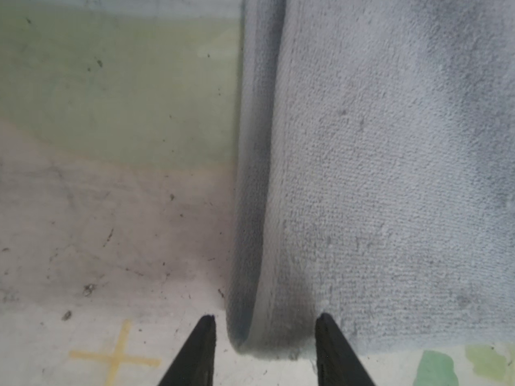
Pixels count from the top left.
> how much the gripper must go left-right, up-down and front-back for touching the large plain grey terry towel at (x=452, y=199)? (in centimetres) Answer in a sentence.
Getting the fingertips onto the large plain grey terry towel at (x=452, y=199) requires moving 8 centimetres right, 3 centimetres up and 4 centimetres forward.
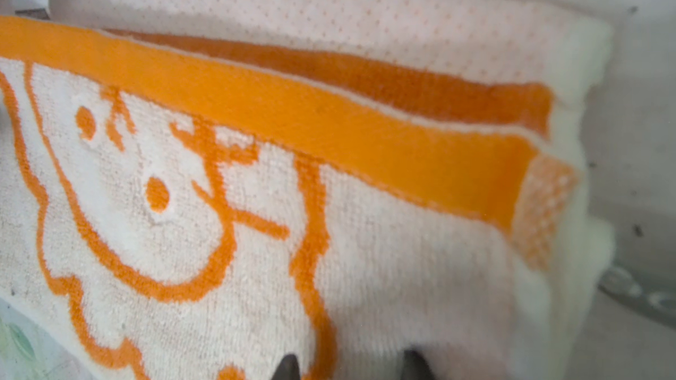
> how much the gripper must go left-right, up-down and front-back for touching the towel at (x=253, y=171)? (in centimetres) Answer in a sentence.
Getting the fingertips onto the towel at (x=253, y=171) requires moving 2 centimetres left, 4 centimetres up and 2 centimetres forward.
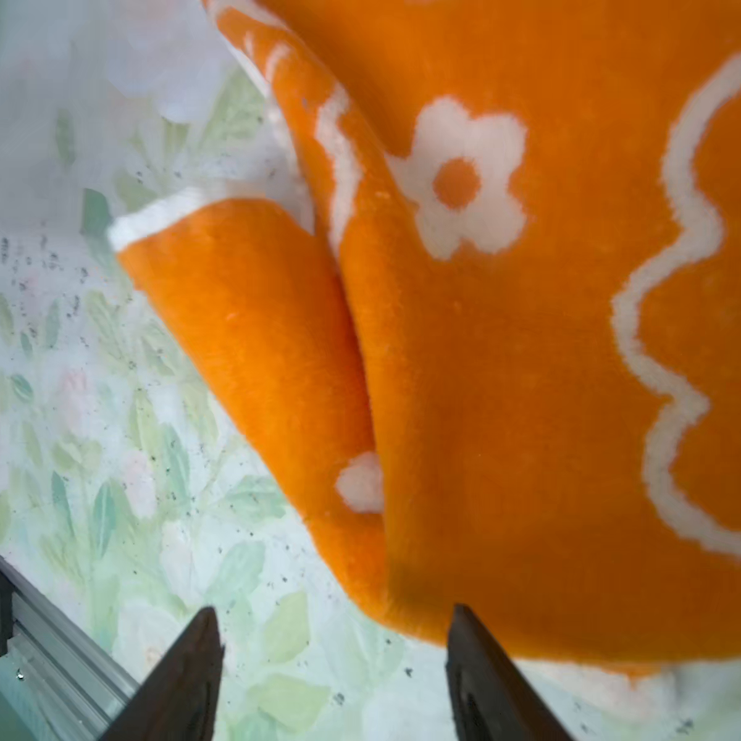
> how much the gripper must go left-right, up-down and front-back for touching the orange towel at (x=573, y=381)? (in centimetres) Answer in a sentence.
Getting the fingertips onto the orange towel at (x=573, y=381) requires moving 7 centimetres right, 4 centimetres up and 4 centimetres forward.
